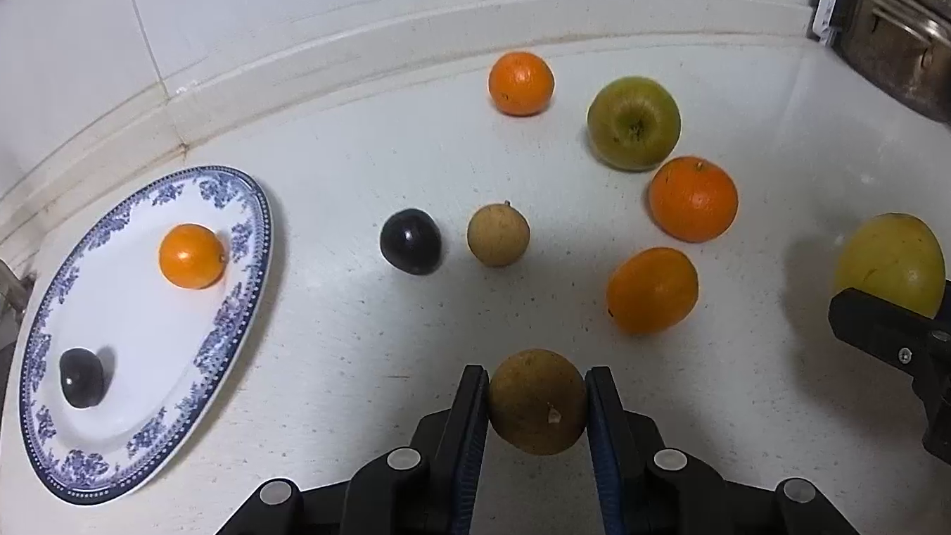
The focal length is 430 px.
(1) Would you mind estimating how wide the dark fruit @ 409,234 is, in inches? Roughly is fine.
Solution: Just about 1 in.
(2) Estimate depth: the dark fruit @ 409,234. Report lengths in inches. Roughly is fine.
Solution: That's 7 in.
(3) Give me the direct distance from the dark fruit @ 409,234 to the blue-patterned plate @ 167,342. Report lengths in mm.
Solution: ~133 mm
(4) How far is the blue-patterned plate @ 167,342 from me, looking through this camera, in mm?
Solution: 146 mm.
